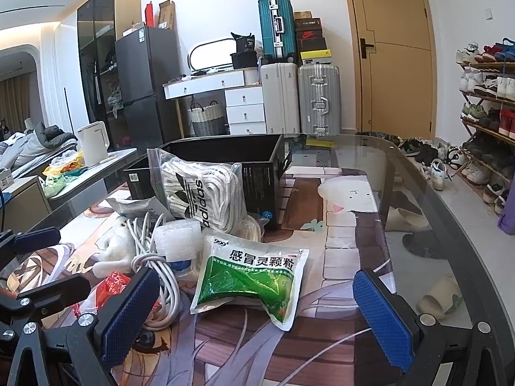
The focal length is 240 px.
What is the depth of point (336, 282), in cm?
17.2
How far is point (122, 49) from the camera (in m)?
1.828
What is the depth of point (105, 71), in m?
2.073
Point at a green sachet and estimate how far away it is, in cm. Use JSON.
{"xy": [249, 280], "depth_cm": 15.6}
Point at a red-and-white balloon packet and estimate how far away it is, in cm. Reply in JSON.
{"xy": [111, 284], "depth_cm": 14.2}
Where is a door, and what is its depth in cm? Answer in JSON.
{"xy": [391, 47], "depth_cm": 164.4}
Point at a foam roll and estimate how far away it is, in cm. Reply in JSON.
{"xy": [179, 242], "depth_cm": 15.0}
